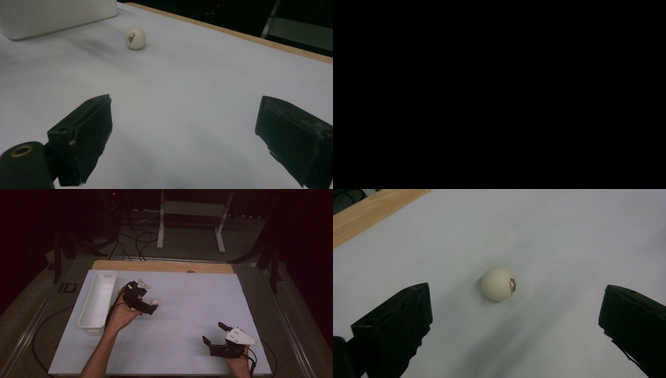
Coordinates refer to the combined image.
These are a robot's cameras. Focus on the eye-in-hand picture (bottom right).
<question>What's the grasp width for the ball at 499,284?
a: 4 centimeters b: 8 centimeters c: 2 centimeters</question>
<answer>a: 4 centimeters</answer>
